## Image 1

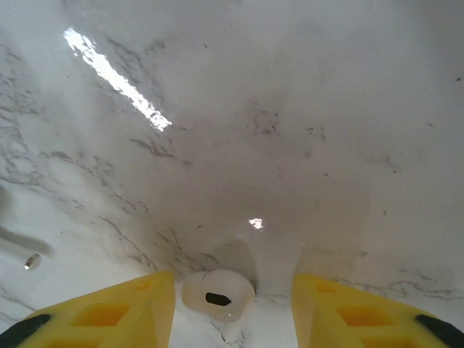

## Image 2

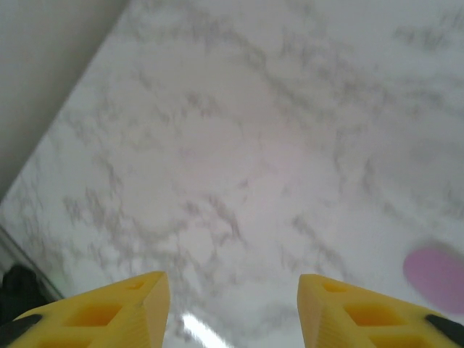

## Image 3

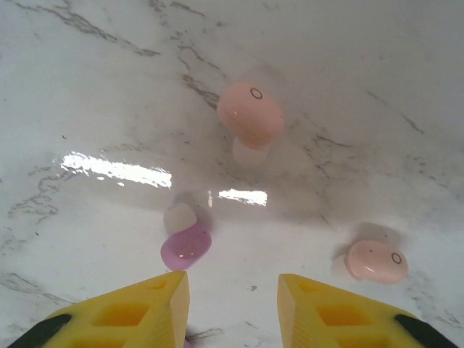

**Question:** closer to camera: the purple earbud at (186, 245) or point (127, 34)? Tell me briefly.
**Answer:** Point (127, 34) sits closer.

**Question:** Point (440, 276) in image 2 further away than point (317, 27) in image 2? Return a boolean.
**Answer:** False

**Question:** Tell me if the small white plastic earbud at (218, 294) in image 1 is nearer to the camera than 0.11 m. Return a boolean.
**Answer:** True

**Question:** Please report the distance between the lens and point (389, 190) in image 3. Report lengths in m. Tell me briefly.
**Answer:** I'd estimate 0.106 m.

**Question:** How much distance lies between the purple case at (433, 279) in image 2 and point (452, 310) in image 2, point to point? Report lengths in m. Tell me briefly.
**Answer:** They're about 0.027 m apart.

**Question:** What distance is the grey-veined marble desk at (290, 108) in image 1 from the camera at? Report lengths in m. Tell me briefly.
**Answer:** That's 0.068 m.

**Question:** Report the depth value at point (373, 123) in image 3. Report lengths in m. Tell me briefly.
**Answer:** The camera is 0.095 m from point (373, 123) in image 3.

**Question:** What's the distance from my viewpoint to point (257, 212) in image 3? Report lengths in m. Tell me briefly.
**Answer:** About 0.112 m.

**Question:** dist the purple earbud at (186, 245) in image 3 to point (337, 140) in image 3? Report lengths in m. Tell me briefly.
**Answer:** approx 0.069 m

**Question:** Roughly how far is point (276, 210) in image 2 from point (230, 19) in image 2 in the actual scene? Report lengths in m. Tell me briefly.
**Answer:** It comes to 0.348 m.

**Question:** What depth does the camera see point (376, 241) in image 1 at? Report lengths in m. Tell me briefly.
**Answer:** That's 0.082 m.

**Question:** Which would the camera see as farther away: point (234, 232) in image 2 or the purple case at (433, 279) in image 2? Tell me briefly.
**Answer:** It would be point (234, 232) in image 2.

